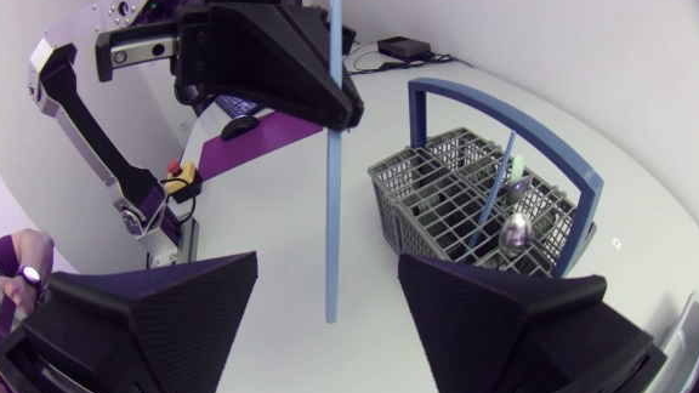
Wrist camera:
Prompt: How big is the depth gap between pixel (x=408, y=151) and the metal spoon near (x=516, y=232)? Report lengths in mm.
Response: approx. 136 millimeters

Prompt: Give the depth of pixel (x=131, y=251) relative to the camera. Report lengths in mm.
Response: approx. 1322 millimeters

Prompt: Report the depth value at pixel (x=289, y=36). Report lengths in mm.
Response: approx. 97 millimeters

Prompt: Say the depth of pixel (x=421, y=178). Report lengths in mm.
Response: approx. 282 millimeters

